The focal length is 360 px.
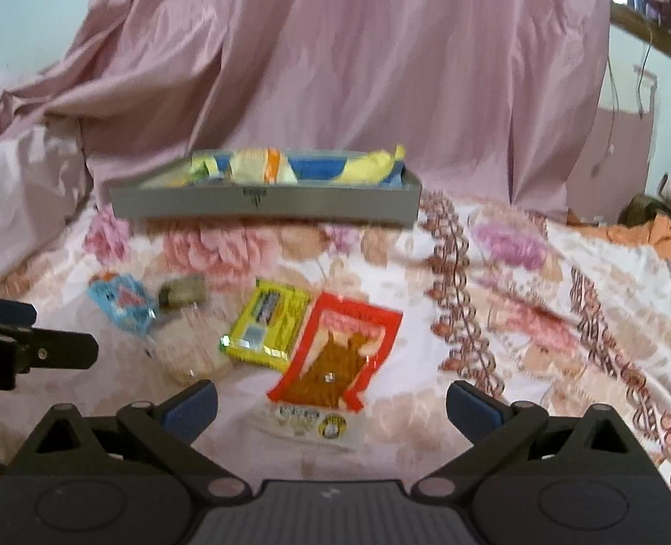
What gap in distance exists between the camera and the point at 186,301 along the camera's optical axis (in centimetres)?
30.8

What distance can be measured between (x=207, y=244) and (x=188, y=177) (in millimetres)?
222

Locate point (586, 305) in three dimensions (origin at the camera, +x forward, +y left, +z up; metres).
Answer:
(0.333, -0.285, -0.033)

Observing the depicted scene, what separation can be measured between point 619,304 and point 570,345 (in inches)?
5.27

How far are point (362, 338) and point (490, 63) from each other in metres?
0.61

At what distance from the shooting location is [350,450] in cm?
20.4

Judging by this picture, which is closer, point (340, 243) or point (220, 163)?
point (340, 243)

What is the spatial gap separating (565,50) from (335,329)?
0.68 meters

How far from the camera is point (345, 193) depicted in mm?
346

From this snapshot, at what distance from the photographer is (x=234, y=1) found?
44.2 cm

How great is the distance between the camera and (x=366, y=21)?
517 millimetres

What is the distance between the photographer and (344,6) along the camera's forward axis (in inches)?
21.06

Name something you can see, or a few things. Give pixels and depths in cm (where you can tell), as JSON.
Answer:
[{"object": "light blue packet", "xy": [124, 302], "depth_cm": 30.9}, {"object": "yellow-green packet", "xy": [269, 324], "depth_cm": 29.6}, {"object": "red packet", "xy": [336, 358], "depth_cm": 28.3}, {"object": "grey tray", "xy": [262, 203], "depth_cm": 35.3}, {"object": "clear-wrapped round rice cake", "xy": [194, 343]}]

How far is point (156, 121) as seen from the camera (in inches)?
19.59

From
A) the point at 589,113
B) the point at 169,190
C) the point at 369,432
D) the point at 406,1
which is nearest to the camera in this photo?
the point at 369,432

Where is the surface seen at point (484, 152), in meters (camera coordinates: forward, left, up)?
(0.668, -0.308, 0.253)

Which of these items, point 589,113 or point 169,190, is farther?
point 589,113

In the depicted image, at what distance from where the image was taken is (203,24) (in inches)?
19.26
